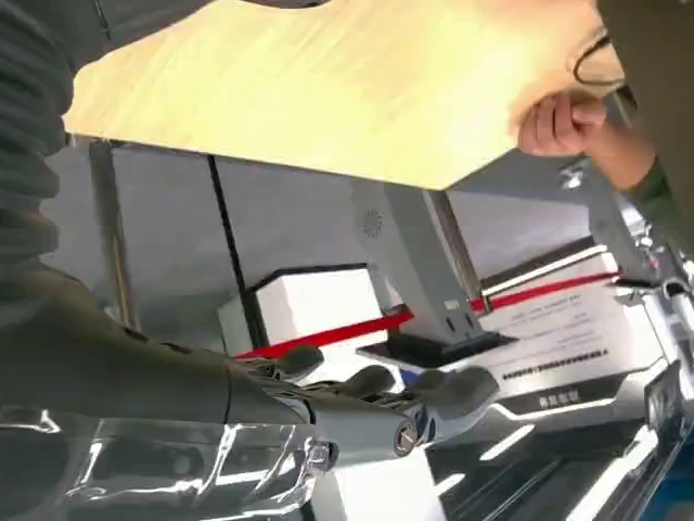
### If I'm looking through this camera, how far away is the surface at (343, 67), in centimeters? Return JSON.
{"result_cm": 39.1}

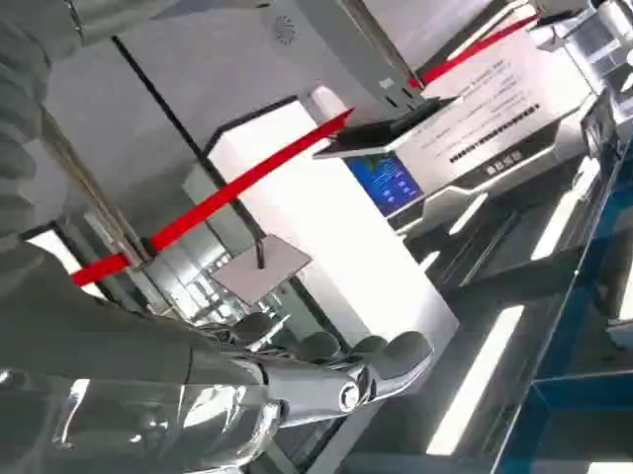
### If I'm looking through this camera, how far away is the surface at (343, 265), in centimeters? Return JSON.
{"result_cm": 358.4}

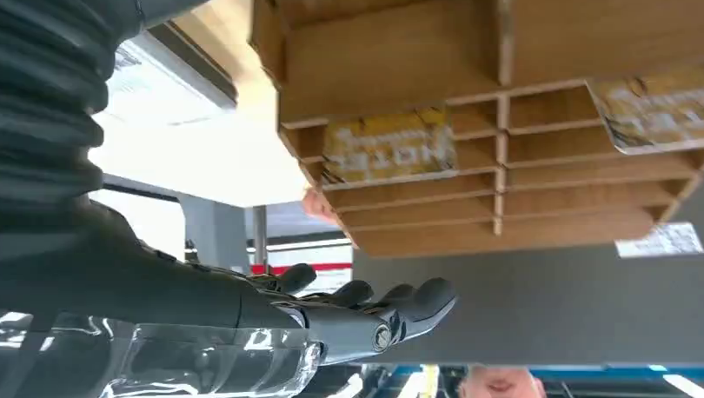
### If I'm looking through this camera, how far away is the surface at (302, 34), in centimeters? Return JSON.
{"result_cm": 18.0}

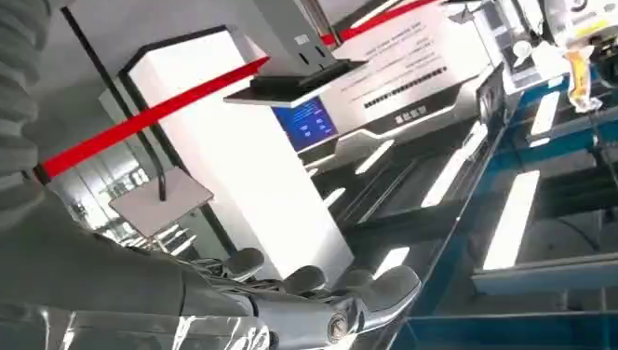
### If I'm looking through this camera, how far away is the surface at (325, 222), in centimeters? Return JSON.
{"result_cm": 405.4}

